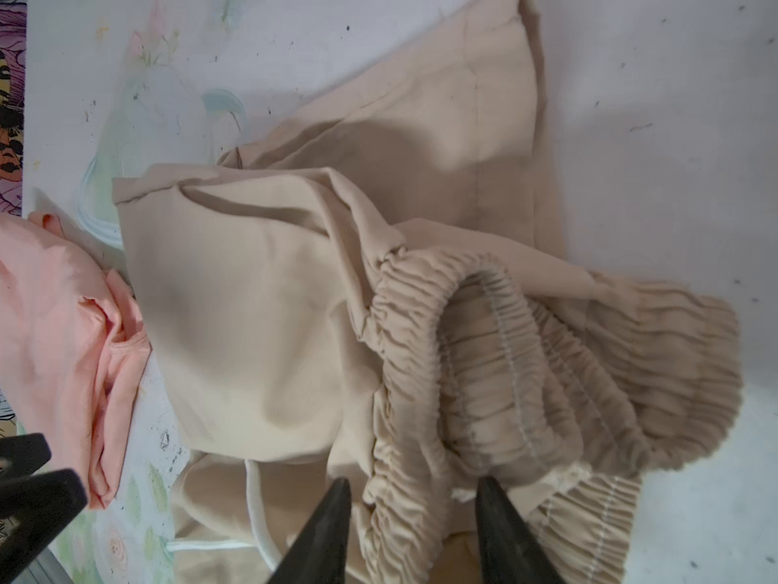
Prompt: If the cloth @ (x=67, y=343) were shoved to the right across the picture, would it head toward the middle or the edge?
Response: the middle

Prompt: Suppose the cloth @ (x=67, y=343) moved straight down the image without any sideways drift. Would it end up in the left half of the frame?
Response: yes

